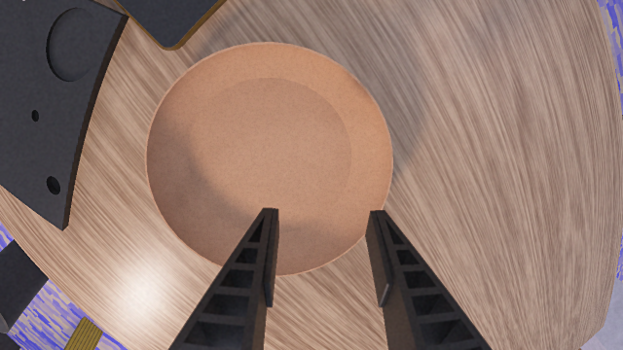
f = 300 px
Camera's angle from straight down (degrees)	22
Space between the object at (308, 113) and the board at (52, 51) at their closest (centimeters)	5
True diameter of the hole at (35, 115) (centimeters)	1
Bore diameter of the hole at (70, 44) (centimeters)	5
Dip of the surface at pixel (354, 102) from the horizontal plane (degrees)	45
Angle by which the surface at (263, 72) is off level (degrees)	31
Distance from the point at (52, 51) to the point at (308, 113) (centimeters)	18
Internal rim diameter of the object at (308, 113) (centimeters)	14
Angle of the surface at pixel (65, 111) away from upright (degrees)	90
